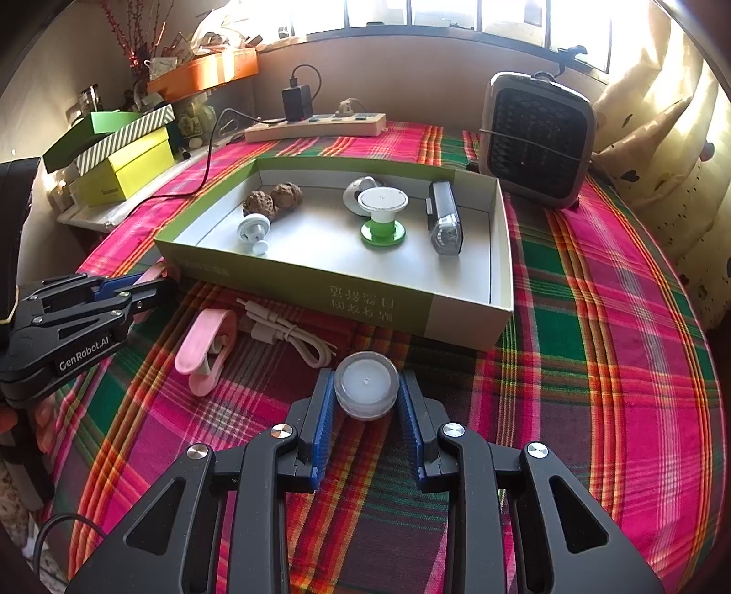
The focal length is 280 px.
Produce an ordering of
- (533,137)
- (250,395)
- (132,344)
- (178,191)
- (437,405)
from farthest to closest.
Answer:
(178,191), (533,137), (132,344), (250,395), (437,405)

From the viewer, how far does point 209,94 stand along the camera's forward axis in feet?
1.309

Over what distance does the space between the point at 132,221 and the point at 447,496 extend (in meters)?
0.443

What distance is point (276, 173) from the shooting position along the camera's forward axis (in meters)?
0.256

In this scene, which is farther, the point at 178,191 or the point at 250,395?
the point at 178,191

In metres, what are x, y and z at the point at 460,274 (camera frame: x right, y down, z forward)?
(0.063, -0.021, 0.173)

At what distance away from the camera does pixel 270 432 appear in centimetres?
7.6

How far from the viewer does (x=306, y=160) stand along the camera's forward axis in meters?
0.237

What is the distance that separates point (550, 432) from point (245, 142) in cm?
59.1

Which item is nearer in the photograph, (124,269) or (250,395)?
(250,395)

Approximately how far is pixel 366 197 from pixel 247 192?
5.83 inches

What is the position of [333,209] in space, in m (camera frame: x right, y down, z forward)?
(-0.025, -0.083, 0.229)

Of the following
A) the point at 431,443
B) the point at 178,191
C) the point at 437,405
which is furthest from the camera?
the point at 178,191

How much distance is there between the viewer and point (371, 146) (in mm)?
341

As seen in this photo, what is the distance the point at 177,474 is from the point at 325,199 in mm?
235

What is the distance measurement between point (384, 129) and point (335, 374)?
43.4cm

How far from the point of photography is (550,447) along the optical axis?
4.00 inches

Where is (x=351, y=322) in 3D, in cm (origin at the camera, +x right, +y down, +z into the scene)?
(-0.6, 0.8, 15.5)

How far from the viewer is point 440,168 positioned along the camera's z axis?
0.205m

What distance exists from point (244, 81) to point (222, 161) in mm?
317

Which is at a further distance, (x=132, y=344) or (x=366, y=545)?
(x=132, y=344)

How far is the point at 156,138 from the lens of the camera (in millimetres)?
355

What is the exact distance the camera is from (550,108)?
16.2cm
